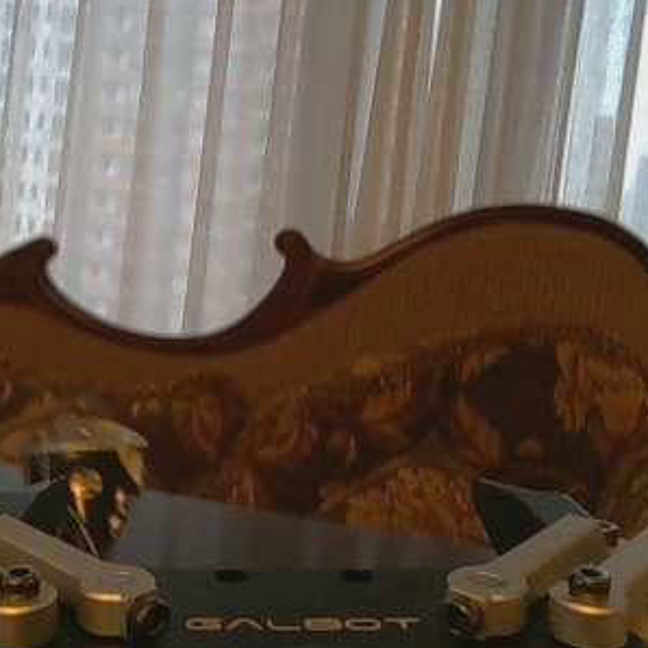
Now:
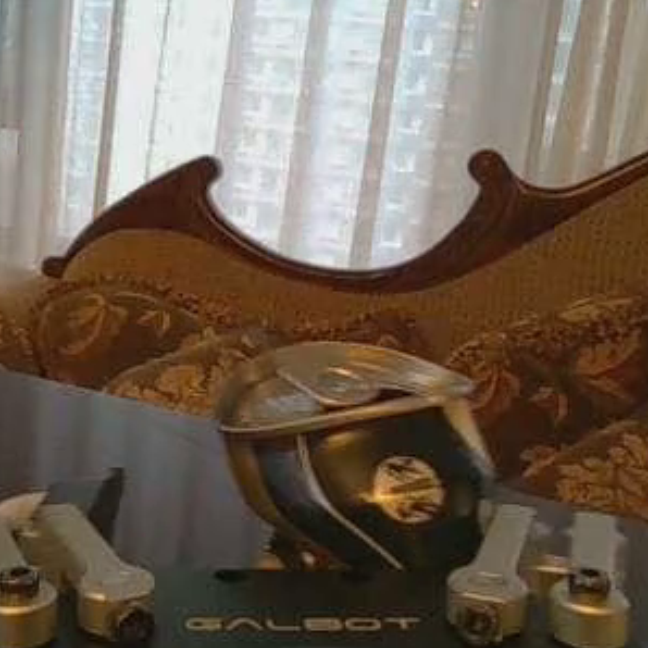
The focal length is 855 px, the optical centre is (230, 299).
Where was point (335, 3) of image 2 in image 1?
[161, 98]
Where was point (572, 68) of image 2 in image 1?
[368, 159]
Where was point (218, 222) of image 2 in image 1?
[56, 297]
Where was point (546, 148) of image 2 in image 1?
[349, 225]
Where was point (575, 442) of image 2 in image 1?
[361, 478]
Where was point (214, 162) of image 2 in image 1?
[51, 242]
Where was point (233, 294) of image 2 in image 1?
[70, 363]
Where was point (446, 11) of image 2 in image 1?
[260, 109]
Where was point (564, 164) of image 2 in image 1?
[365, 238]
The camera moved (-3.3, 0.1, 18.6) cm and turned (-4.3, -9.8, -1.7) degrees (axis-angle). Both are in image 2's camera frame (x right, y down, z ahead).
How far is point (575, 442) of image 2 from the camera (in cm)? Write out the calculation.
In image 1: (361, 478)
Lens distortion: small
Without the rotation = (361, 478) rotated by (4.3, 9.8, 1.7) degrees = (509, 424)
Parallax in x = 509 - 575 = -66 px
Pixels from centre = 509 - 230 = 279 px
Depth = (focal length · move right - pixels from centre · move ahead) / parallax = (855 · (-3.3) - 279 · 18.6) / (-66) = (-2821.5 - 5189.4) / (-66) = -8010.9 / (-66) = 121.4 cm
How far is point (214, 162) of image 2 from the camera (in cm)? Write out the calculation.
In image 1: (51, 242)
Lens distortion: small
Without the rotation = (51, 242) rotated by (4.3, 9.8, 1.7) degrees = (202, 176)
Parallax in y = 176 - 162 = 14 px
Pixels from centre = 176 - 299 = -123 px
Depth = (focal length · move down - pixels from centre · move ahead) / parallax = (855 · 0.1 - (-123) · 18.6) / 14 = (85.5 - (-2287.8)) / 14 = 2373.3 / 14 = 169.5 cm
